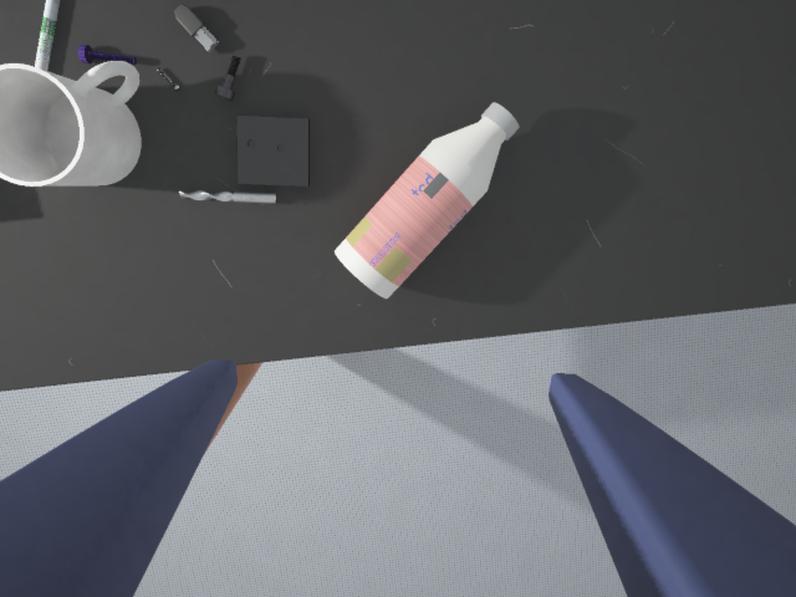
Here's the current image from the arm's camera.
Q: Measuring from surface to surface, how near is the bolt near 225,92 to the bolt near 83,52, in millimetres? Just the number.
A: 68
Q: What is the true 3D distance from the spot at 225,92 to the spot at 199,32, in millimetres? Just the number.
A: 50
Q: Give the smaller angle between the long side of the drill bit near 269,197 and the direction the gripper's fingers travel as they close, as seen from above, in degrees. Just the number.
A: 0
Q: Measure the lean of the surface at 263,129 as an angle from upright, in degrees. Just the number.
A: 90
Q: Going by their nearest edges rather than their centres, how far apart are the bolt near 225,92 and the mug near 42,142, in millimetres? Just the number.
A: 56
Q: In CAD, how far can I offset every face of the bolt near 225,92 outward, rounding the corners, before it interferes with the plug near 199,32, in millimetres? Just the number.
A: 15
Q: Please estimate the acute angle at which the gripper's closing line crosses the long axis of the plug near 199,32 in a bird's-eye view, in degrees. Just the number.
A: 46
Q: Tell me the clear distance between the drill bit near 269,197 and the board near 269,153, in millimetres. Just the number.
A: 7
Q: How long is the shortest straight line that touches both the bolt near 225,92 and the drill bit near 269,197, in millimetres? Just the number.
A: 76
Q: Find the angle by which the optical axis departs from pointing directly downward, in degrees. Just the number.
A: 13
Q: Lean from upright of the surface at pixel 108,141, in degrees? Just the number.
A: 0
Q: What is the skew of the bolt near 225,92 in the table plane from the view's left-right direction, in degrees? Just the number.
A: 68
